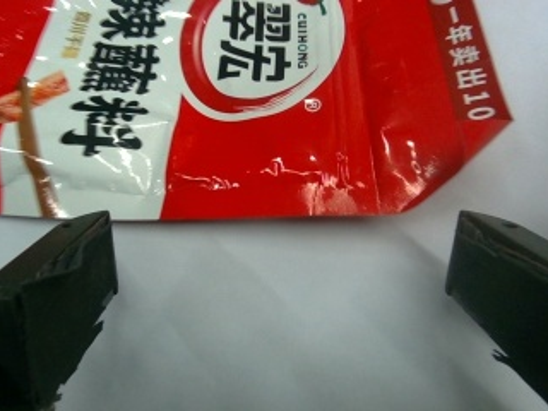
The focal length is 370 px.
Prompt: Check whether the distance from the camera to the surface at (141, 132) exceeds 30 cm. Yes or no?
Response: no

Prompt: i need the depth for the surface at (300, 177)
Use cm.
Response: Approximately 12.2 cm.

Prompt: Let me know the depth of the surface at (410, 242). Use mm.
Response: 113 mm from the camera.

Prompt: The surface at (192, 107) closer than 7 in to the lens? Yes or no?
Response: yes

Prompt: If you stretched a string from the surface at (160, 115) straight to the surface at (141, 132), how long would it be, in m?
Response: Around 0.010 m.

